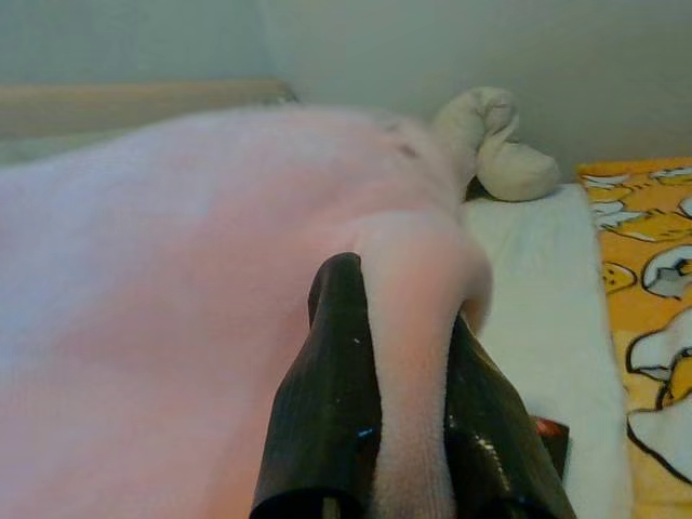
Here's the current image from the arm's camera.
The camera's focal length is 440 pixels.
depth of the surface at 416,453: 5.6cm.
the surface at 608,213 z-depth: 89.4cm.
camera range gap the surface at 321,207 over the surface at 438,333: 6.1cm.
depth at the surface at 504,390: 6.1cm.
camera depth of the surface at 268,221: 12.4cm.
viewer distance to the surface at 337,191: 13.1cm.
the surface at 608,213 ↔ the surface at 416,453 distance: 99.5cm.
